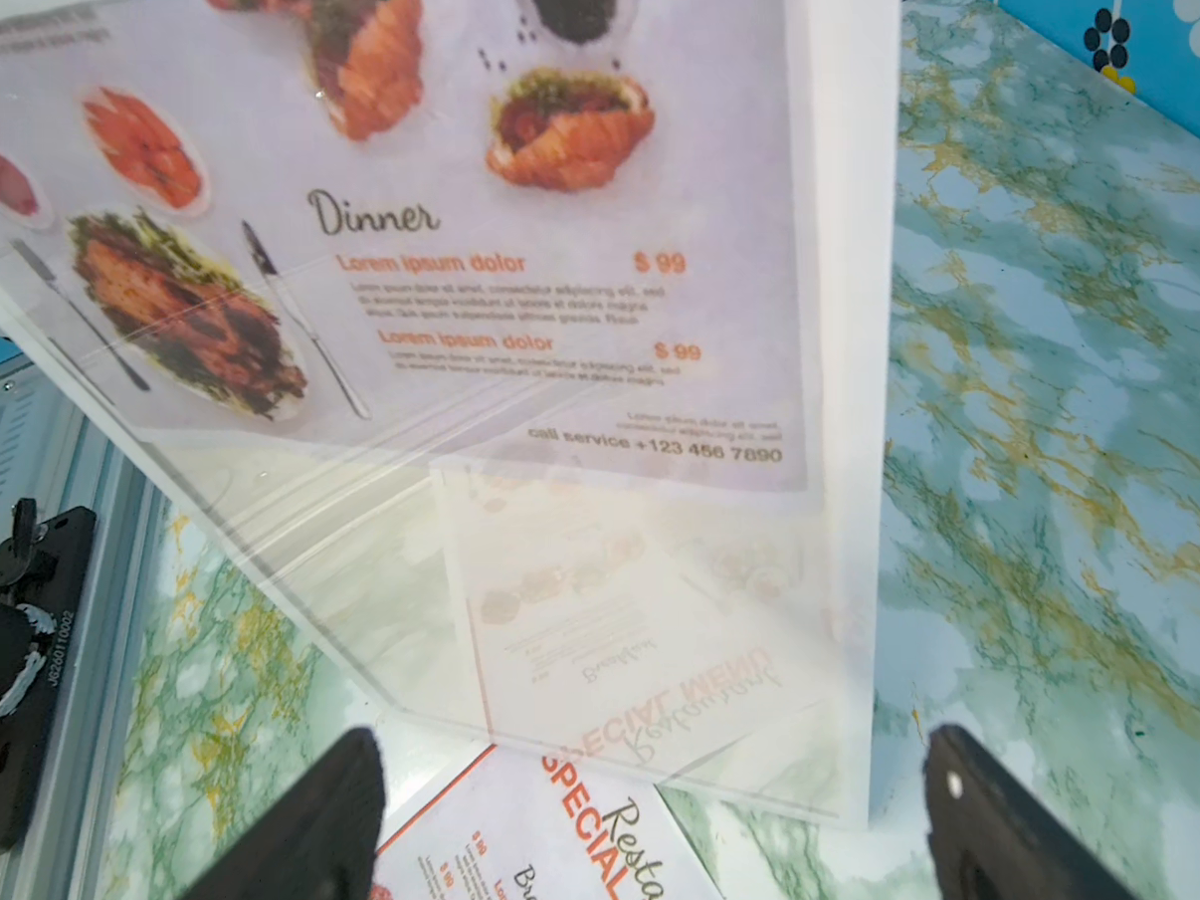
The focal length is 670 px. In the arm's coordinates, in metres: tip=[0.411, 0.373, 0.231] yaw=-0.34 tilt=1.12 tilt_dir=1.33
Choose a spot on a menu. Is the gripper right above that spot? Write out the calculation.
Menu: at (541, 884)
Where the gripper would land: (747, 872)
Offset right in the image ≈ -0.086 m
Offset up in the image ≈ -0.004 m
Image right, in the arm's axes = (cos(yaw), sin(yaw)) = (cos(-0.34), sin(-0.34)) = (0.943, -0.333)
Image up, in the arm's axes = (-sin(yaw), cos(yaw)) = (0.333, 0.943)
Move = offset right · image right + offset up · image up = -0.086 · (0.943, -0.333) + (-0.004) · (0.333, 0.943) = (-0.082, 0.025) m
Target = tip + move = (0.411, 0.373) + (-0.082, 0.025) = (0.329, 0.398) m
Distance to move = √((-0.082)² + 0.025²) = 0.086 m
Lined up (within 0.02 m)? 0.086 ≥ 0.02, so no
